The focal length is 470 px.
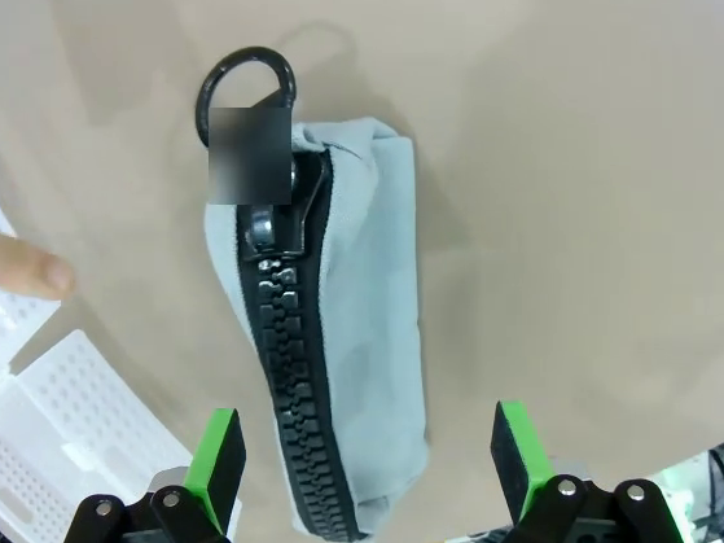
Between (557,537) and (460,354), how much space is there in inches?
6.94

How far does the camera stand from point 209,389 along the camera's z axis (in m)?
0.295

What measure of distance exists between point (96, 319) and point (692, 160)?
0.366m

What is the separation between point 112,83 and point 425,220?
0.592ft

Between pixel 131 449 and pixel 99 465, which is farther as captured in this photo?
pixel 131 449

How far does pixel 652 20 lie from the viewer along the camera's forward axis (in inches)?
6.40

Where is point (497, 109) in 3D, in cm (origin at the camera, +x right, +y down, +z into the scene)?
(6.0, -7.2, 19.5)

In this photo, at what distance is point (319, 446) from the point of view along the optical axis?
0.174 metres

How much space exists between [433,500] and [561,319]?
170 mm

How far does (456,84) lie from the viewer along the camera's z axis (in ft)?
0.634

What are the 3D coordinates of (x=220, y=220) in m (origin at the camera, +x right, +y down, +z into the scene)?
(-0.049, -0.018, 0.159)

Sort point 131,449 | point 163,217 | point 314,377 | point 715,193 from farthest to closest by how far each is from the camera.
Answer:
point 131,449 → point 163,217 → point 715,193 → point 314,377

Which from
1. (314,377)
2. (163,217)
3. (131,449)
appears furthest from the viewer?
(131,449)

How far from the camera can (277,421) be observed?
6.71 inches

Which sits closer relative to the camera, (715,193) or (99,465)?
(715,193)

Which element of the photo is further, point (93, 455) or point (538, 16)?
point (93, 455)

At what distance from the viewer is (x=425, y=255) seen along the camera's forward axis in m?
0.231

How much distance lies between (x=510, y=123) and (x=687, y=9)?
0.356ft

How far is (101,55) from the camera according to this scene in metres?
0.207

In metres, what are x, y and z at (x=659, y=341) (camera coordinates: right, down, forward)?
(0.170, 0.039, 0.230)

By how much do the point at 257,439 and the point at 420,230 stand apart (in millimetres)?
190

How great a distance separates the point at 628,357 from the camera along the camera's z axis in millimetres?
237

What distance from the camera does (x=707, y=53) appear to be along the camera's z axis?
0.162 metres
